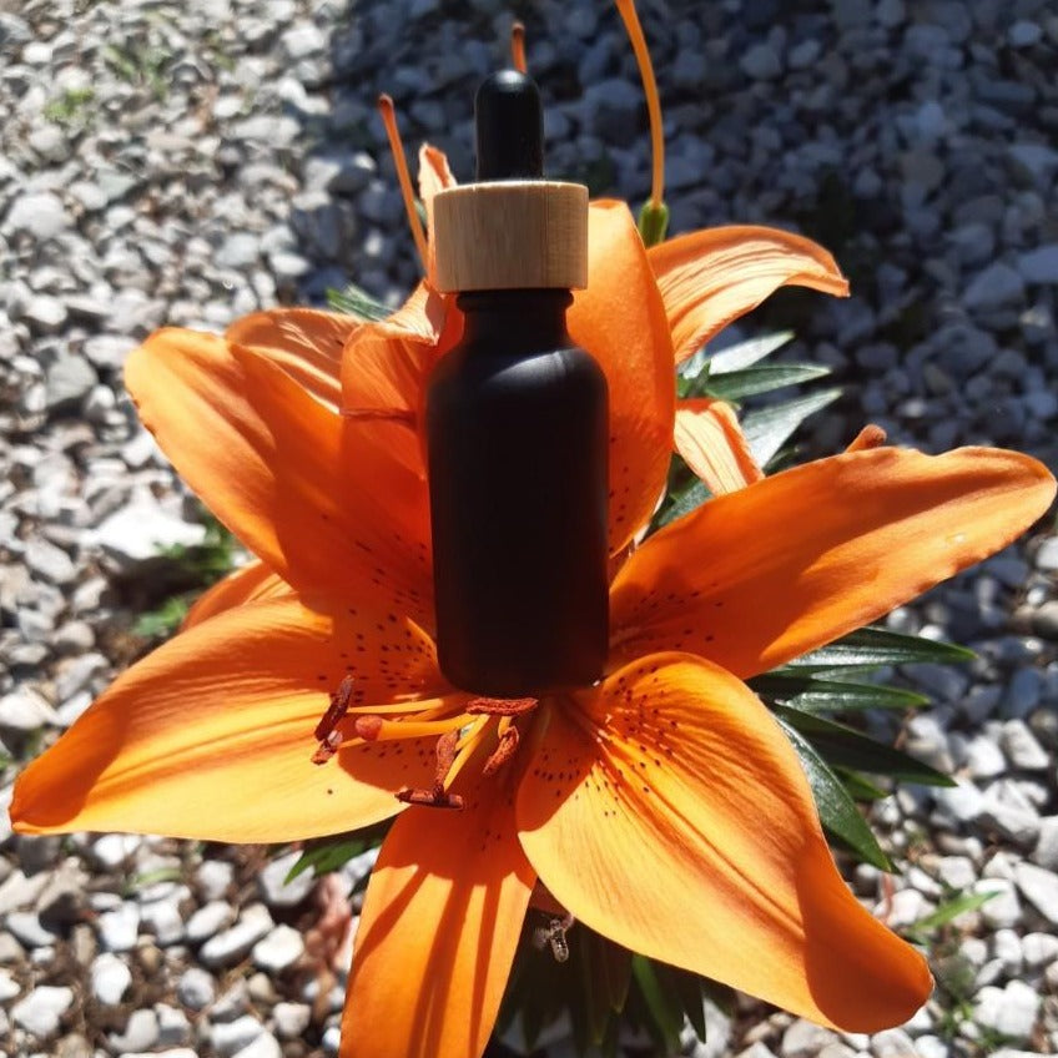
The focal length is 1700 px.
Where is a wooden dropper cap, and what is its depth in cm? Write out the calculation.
Location: (510, 205)
Edges: (508, 287), (510, 70)
Span in the image = √((510 − 508)² + (287 − 70)²) = 217 px
Actual span ≈ 3.4 cm
Distance from the camera = focal length × actual span / span in the image = 1700 × 3.4 / 217 = 26.6 cm
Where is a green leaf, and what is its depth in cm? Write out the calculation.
Location: (878, 651)
Edges: (786, 666), (971, 651)
Span in the image = √((971 − 786)² + (666 − 651)²) = 186 px
Actual span ≈ 4.5 cm
Distance from the camera = focal length × actual span / span in the image = 1700 × 4.5 / 186 = 41.1 cm
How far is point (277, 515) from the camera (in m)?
0.313
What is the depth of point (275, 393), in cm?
31.1
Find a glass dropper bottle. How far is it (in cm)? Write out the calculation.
Location: (517, 419)
Edges: (507, 70), (522, 694)
Span in the image = √((522 − 507)² + (694 − 70)²) = 624 px
Actual span ≈ 10.1 cm
Distance from the camera = focal length × actual span / span in the image = 1700 × 10.1 / 624 = 27.5 cm
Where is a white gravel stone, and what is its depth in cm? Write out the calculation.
Location: (237, 937)
Edges: (205, 963), (267, 912)
Span in the image = √((267 − 205)² + (963 − 912)²) = 80 px
Actual span ≈ 2.3 cm
Distance from the camera = focal length × actual span / span in the image = 1700 × 2.3 / 80 = 48.9 cm
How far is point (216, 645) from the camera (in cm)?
30.6
